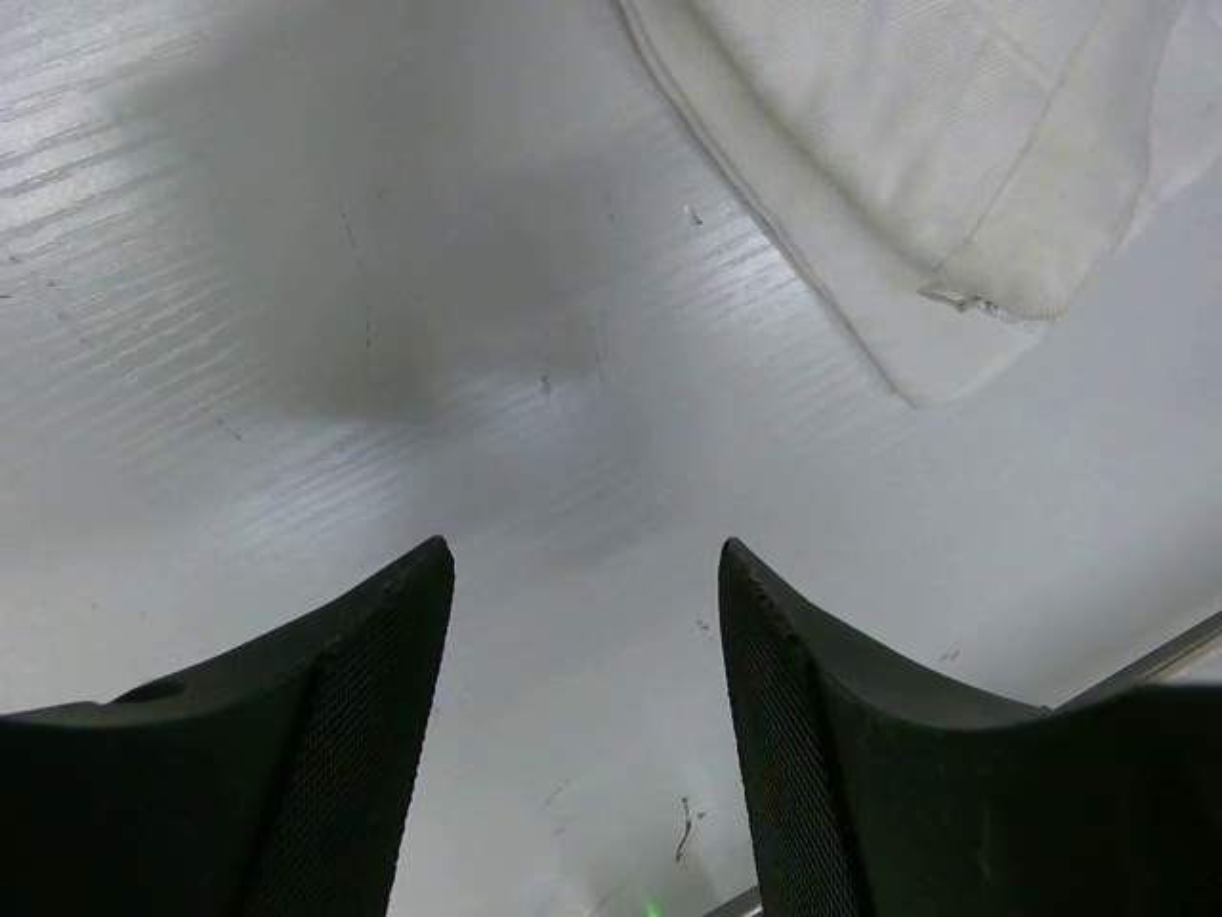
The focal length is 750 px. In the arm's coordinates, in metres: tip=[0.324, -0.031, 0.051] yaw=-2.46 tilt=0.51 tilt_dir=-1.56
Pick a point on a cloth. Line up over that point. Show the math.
Cloth: pixel (944, 157)
Where the gripper would land: (530, 456)
Error right in the picture ≈ 0.084 m
Error up in the picture ≈ 0.070 m
Picture right, in the arm's axes = (cos(yaw), sin(yaw)) = (cos(-2.46), sin(-2.46)) = (-0.777, -0.630)
Picture up, in the arm's axes = (-sin(yaw), cos(yaw)) = (0.630, -0.777)
Move = error right × picture right + error up × picture up = 0.084 × (-0.777, -0.630) + 0.070 × (0.630, -0.777) = (-0.021, -0.107) m
Goal = tip + move = (0.324, -0.031) + (-0.021, -0.107) = (0.303, -0.138) m
Distance to move = √((-0.021)² + (-0.107)²) = 0.109 m
Lined up before the move (within 0.02 m)? 0.109 ≥ 0.02, so no
